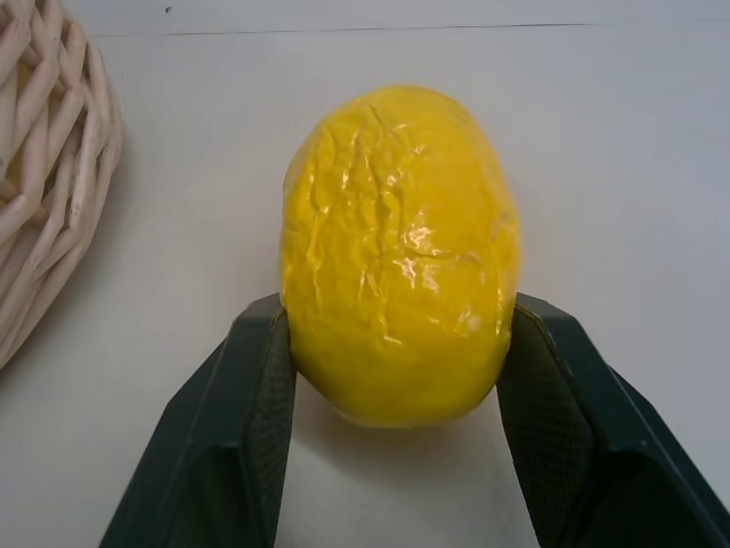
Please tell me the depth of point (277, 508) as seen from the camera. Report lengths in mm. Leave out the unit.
74
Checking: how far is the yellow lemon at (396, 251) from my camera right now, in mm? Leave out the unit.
75
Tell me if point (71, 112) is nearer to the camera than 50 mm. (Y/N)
N
